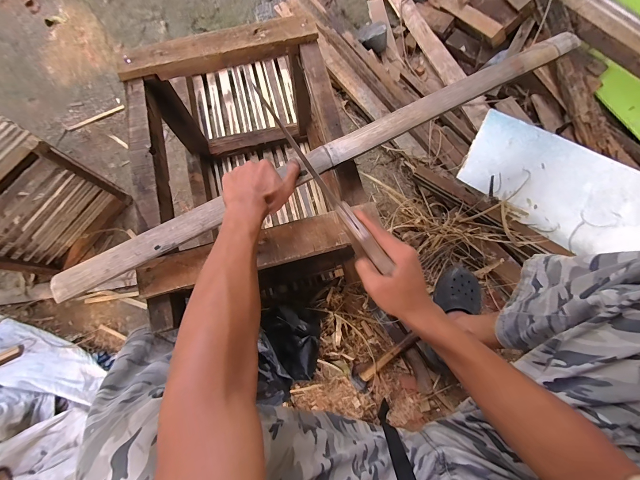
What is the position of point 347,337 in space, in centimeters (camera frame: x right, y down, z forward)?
(7.8, 27.7, 79.6)

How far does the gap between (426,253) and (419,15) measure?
0.824 metres

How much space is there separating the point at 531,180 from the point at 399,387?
27.10 inches

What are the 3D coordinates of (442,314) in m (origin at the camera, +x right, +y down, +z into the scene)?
(0.151, 0.092, 0.345)

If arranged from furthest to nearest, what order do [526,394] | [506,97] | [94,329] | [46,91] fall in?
[46,91]
[506,97]
[94,329]
[526,394]

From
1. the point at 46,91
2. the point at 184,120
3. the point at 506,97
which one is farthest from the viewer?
the point at 46,91

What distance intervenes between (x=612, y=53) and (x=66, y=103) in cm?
171.8

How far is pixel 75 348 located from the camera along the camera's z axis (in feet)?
2.499

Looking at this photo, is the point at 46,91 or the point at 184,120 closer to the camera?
the point at 184,120

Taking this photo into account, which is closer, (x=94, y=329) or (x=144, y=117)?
(x=144, y=117)

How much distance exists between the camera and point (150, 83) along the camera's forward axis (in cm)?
57.7

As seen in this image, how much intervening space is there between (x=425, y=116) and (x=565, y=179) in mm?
602

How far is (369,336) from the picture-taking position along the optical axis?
0.794 meters

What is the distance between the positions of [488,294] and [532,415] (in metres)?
0.580

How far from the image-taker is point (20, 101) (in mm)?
971

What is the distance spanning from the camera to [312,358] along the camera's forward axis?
0.688m

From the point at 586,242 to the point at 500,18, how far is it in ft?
2.332

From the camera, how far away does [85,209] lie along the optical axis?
826mm

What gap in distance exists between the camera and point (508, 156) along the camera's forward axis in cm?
80.3

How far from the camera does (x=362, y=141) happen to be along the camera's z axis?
0.464 metres

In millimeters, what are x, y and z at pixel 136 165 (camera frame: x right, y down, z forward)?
(-341, -139, 523)

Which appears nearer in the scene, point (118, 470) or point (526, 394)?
point (118, 470)

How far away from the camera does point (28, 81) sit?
99.1 centimetres
